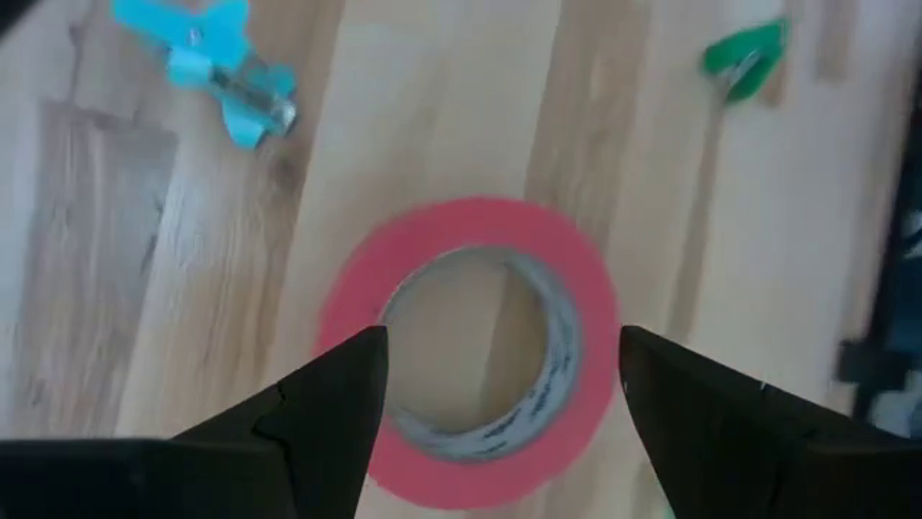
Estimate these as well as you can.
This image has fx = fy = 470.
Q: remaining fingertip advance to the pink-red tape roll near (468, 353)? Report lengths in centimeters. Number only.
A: 7.5
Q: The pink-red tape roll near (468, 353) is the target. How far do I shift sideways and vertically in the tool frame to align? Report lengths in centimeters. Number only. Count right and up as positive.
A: -0.8, -4.7
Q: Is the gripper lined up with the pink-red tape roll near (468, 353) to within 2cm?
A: no
